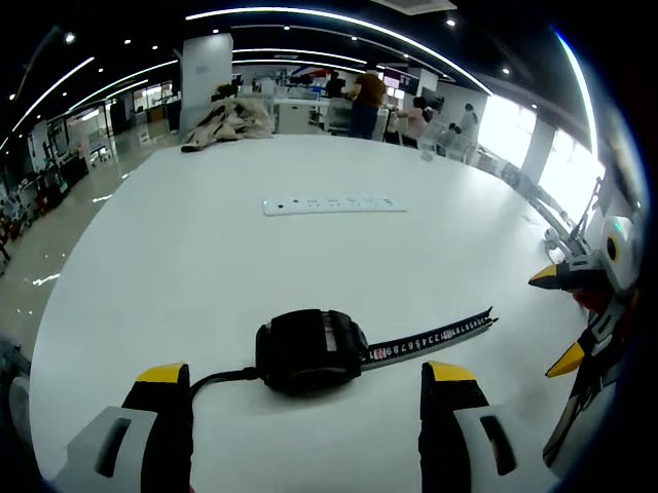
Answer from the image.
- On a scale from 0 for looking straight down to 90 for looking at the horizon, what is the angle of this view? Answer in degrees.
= 49
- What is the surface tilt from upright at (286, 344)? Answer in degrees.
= 60
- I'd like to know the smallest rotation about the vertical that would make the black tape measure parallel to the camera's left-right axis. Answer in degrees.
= 12
